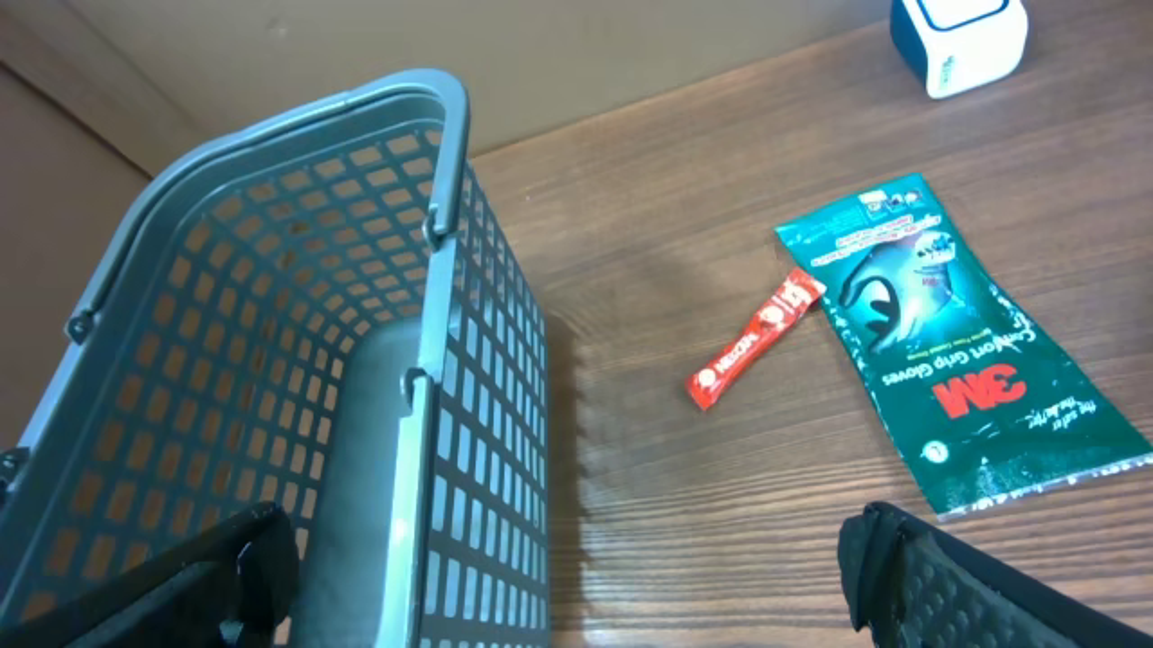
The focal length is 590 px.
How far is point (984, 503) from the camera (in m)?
0.399
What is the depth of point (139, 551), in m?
0.402
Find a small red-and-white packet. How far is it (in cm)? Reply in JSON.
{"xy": [775, 317], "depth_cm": 52.1}
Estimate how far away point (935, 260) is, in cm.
49.8
